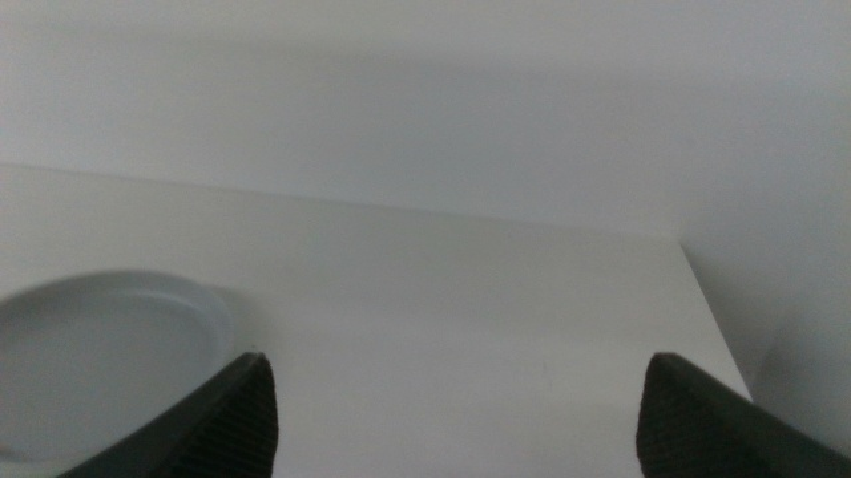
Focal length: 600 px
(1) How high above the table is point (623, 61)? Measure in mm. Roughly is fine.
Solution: 165 mm
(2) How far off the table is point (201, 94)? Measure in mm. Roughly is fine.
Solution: 78 mm
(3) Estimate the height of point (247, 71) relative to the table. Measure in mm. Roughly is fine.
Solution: 109 mm
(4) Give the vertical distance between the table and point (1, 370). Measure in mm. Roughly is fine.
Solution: 0 mm
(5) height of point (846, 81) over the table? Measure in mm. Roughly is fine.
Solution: 173 mm
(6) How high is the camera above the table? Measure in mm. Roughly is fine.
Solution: 304 mm
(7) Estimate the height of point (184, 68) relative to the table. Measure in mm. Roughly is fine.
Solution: 104 mm
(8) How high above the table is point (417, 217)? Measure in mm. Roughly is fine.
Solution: 0 mm
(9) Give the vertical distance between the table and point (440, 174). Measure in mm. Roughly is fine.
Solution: 25 mm
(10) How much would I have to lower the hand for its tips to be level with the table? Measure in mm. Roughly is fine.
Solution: 216 mm
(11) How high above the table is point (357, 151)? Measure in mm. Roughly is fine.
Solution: 38 mm
